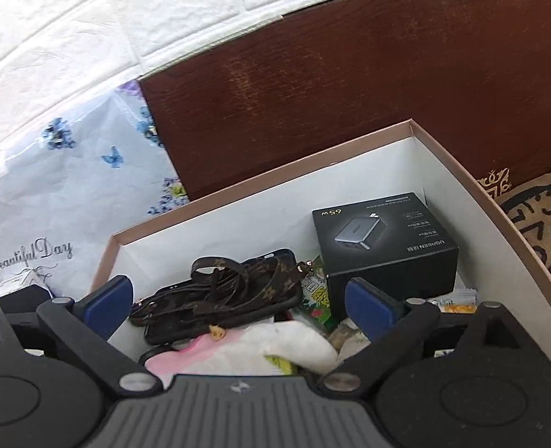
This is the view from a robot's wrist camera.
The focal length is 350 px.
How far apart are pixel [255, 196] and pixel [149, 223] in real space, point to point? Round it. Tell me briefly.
About 11 centimeters, straight-line.
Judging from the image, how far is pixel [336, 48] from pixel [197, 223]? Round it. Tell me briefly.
Roughly 20 centimeters in a straight line.
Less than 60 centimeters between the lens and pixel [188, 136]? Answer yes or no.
Yes.
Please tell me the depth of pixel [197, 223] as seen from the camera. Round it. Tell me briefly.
I'd estimate 32 centimeters.
